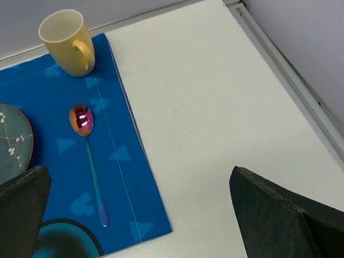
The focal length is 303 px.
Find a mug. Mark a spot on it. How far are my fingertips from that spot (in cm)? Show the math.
Where the fingertips would meet: at (137, 172), depth ≈ 14.9 cm
Mug: at (67, 41), depth ≈ 48.6 cm
Forward = object depth - fingertip depth = 48.6 - 14.9 = 33.7 cm
Right of the fingertips ≈ -11.2 cm
Down from the fingertips ≈ -16.4 cm
Distance = √(forward² + right² + down²) = √(33.7² + (-11.2)² + (-16.4)²) = 39.1 cm
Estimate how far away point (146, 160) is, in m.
0.458
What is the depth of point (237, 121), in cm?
46.7
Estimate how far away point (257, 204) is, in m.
0.113
